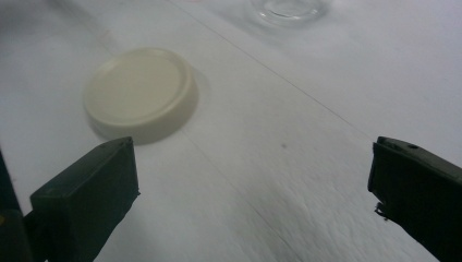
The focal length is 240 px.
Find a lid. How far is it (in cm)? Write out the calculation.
Position in the image: (140, 93)
Endpoints: (89, 116), (192, 77)
Size in the image = sqrt((192 - 89)^2 + (116 - 77)^2) = 110 px
True size ≈ 7.6 cm
Distance = focal length * true size / size in the image = 240 * 7.6 / 110 = 16.6 cm
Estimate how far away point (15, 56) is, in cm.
23.0
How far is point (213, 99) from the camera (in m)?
0.190
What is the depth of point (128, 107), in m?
0.163
